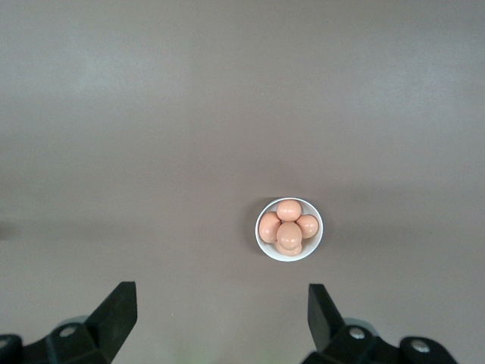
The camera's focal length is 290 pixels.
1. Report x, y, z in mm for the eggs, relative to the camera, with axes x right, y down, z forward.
(74, 82, 485)
